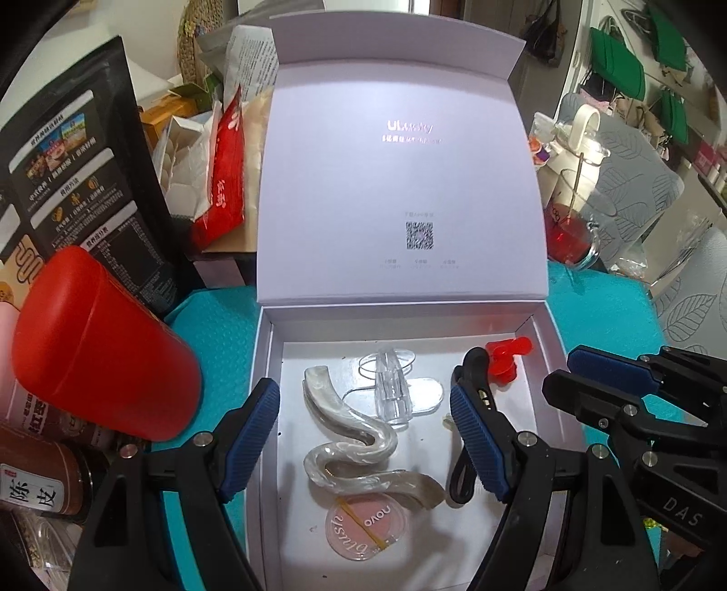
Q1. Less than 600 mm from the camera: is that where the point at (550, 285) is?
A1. yep

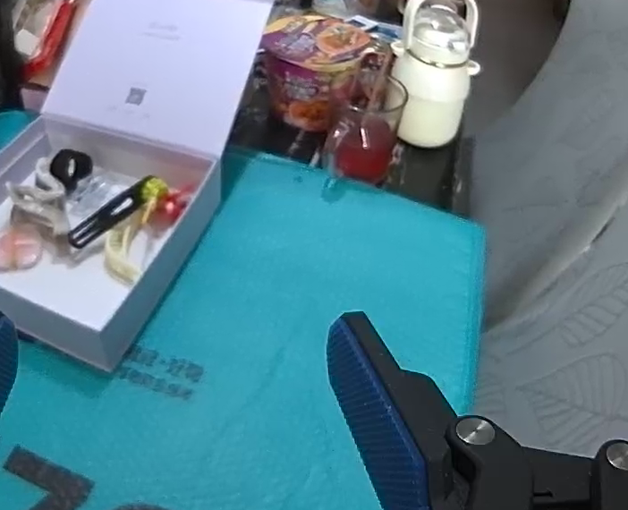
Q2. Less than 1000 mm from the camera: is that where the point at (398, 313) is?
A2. yep

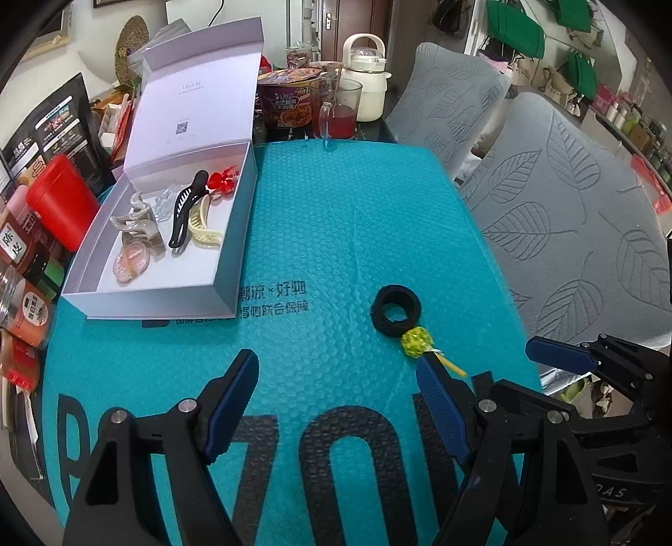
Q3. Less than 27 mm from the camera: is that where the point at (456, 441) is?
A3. nope

